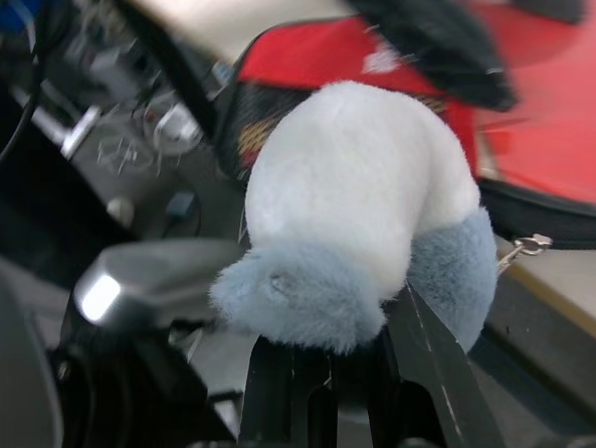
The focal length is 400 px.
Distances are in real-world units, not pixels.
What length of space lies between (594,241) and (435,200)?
102 mm

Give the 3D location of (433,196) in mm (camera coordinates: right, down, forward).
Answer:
(31, -6, 91)

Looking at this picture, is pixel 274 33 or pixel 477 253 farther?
pixel 274 33

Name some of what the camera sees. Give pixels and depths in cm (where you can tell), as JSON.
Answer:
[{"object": "small metal clasp", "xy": [519, 251]}, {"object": "plush toy", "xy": [358, 211], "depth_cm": 6.6}]

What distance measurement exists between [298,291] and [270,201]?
0.02 metres

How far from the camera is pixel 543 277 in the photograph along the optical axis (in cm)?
15.8

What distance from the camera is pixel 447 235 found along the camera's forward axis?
0.09 m

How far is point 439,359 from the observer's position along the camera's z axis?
62 mm

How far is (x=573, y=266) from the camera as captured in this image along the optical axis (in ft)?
0.51

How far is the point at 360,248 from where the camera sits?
0.212ft

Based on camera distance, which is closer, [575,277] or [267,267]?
[267,267]

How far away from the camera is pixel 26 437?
15.5 centimetres

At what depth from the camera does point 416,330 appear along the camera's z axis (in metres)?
0.07

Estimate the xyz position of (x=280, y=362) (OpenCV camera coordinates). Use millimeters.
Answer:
(-3, 21, 61)

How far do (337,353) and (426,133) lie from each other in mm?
51

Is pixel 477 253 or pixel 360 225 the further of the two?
pixel 477 253

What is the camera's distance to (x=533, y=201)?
15.6 centimetres
